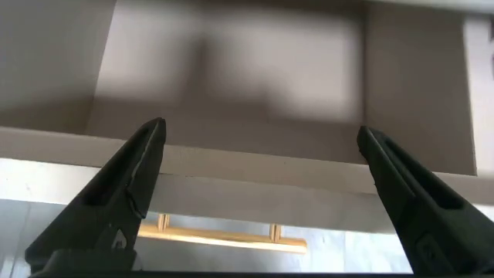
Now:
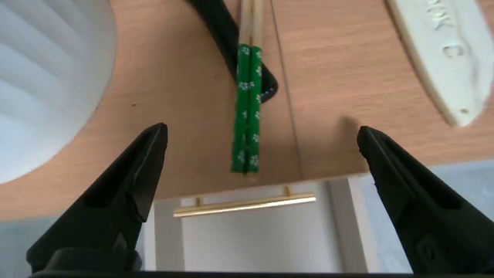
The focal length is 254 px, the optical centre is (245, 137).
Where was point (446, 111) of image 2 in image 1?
out of view
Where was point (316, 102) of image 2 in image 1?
out of view
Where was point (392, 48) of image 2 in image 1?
out of view
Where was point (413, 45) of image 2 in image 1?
out of view
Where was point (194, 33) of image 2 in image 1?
out of view
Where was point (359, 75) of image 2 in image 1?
out of view
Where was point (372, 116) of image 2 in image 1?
out of view
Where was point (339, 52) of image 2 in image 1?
out of view
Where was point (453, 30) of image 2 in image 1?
out of view
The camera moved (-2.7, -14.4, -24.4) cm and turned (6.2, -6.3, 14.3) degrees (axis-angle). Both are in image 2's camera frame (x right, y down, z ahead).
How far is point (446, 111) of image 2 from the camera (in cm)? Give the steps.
Same point in image 1: out of view, so can't triangulate
Estimated depth: about 14.3 cm
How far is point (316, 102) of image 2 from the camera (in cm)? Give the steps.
Same point in image 1: out of view, so can't triangulate
Estimated depth: about 15.4 cm
